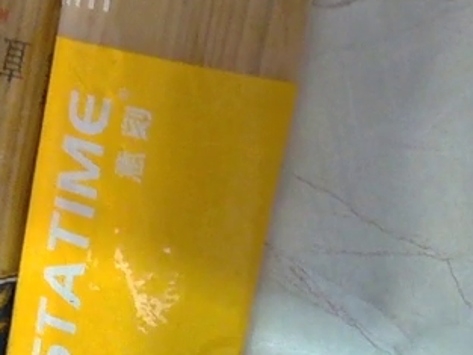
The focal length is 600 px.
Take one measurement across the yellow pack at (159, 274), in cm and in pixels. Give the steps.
True size: about 7.8 cm
Edge pixels: (24, 248), (252, 293)
Size in pixels = sqrt((252 - 24)^2 + (293 - 248)^2) = 232 px
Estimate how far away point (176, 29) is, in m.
0.178
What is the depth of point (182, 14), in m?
0.177
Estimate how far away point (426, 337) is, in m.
0.193
